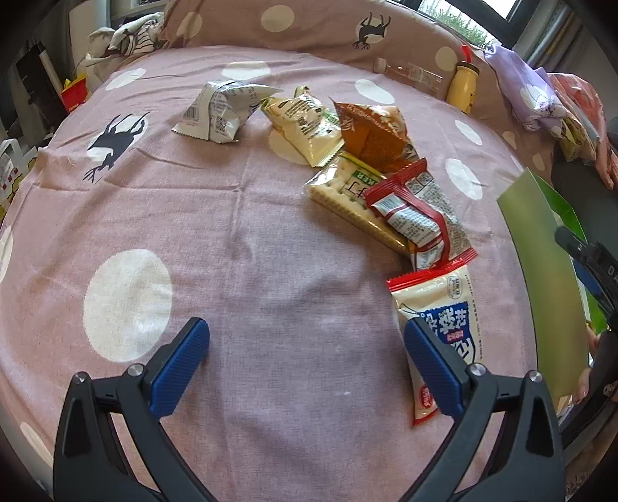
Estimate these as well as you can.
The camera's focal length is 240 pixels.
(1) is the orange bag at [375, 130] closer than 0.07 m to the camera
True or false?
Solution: false
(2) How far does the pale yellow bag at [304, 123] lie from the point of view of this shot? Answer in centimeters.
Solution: Somewhere near 17.8 cm.
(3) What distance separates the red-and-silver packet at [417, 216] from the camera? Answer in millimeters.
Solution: About 139 mm.
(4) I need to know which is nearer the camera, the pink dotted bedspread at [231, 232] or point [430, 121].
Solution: The pink dotted bedspread at [231, 232].
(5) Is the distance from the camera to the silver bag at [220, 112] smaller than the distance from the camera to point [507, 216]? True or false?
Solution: true
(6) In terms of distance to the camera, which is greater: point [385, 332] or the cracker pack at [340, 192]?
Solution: The cracker pack at [340, 192].
